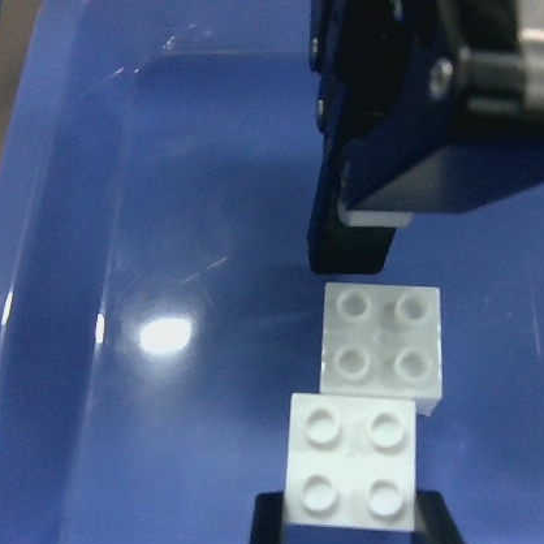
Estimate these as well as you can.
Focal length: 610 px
* **the block at (x=350, y=465) width (real):** 0.03 metres
* **distance from camera to the block at (x=350, y=465):** 0.15 metres
